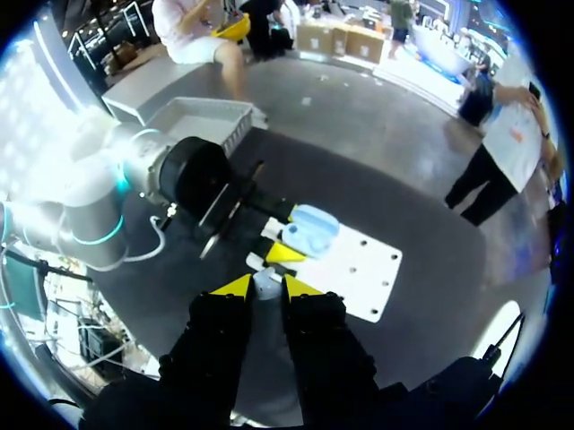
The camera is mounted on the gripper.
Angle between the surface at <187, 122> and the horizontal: 3°
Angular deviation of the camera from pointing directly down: 22°
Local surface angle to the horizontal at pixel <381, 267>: 1°
